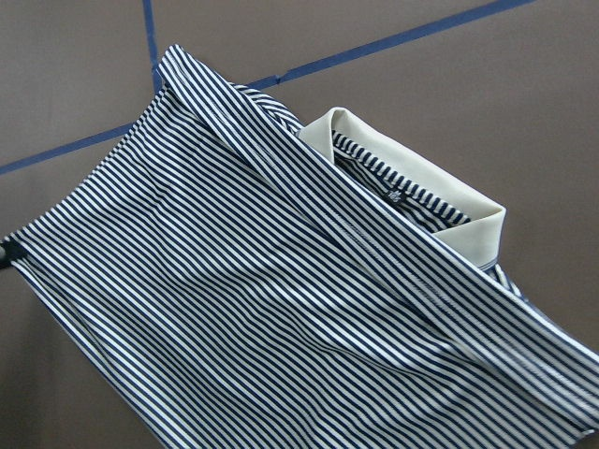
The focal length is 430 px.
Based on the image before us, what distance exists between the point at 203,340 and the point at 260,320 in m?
0.059

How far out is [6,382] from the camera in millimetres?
456

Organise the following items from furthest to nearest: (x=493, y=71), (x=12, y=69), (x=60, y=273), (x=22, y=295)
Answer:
1. (x=12, y=69)
2. (x=22, y=295)
3. (x=60, y=273)
4. (x=493, y=71)

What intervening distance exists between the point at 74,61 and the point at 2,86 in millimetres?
108

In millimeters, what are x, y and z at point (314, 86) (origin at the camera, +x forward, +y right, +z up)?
(386, 12, 122)

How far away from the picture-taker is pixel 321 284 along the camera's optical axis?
34.1 centimetres

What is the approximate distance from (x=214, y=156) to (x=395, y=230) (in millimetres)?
174

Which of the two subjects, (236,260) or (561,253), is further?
(236,260)

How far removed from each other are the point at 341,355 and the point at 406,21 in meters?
0.282

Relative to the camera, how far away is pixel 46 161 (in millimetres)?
474

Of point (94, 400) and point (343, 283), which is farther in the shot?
point (94, 400)

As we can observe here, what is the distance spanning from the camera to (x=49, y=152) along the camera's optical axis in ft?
1.559

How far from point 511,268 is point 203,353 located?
25.9 cm

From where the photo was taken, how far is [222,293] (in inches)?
14.80

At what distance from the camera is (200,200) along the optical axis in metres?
0.389

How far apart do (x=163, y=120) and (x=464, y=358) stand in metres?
0.331

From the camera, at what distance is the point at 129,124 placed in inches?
17.53

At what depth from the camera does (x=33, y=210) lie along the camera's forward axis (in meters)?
0.473

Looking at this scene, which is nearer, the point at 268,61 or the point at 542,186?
the point at 542,186

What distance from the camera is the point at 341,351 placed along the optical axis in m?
0.332

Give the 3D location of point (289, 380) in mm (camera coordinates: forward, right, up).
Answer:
(349, -9, -127)

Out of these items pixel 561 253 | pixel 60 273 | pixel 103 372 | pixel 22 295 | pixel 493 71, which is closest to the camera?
pixel 561 253

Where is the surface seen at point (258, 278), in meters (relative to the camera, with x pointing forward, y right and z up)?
(0.361, -0.035, -0.046)
